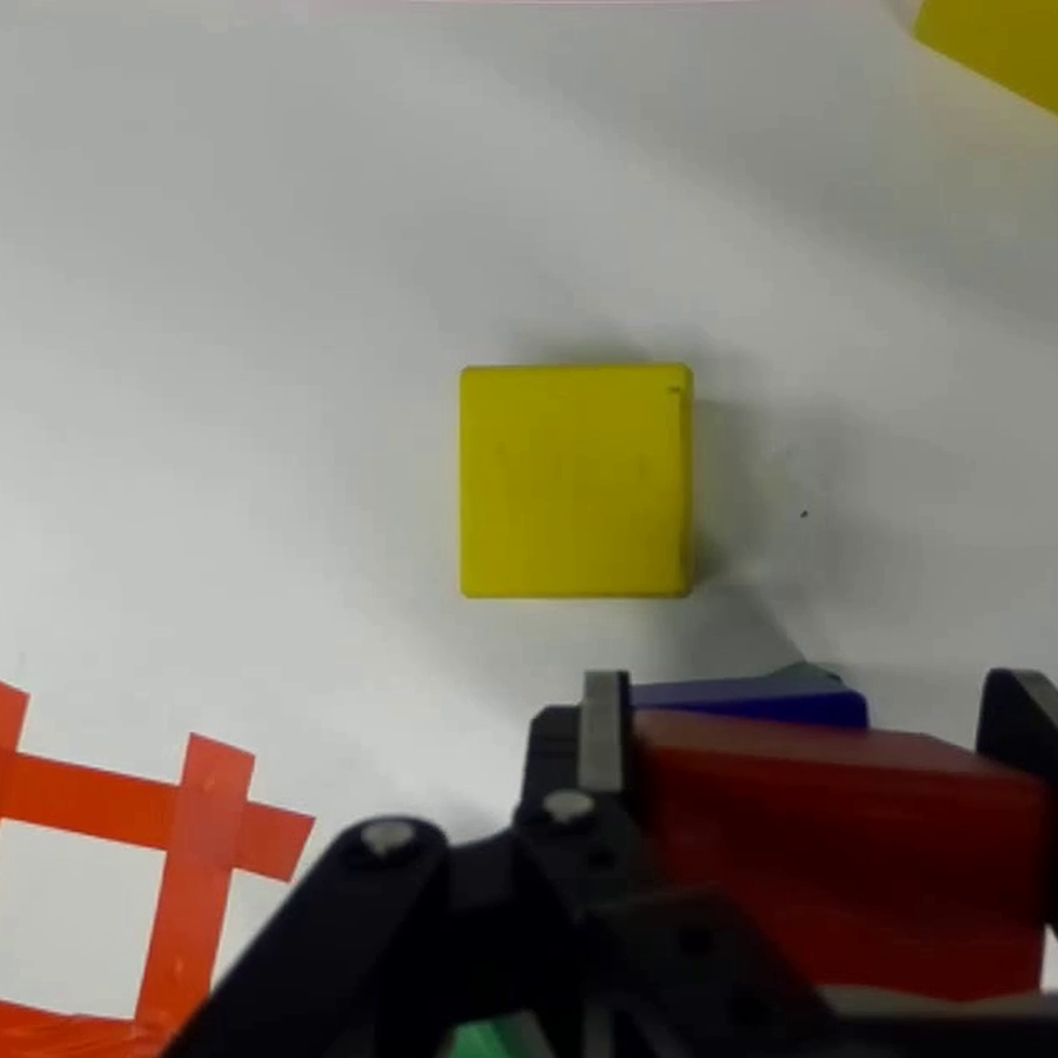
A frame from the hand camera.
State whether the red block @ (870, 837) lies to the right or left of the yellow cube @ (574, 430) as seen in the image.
right

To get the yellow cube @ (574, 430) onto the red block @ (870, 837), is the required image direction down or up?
down

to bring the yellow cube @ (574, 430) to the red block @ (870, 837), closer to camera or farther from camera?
closer

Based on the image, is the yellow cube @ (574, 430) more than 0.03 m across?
yes

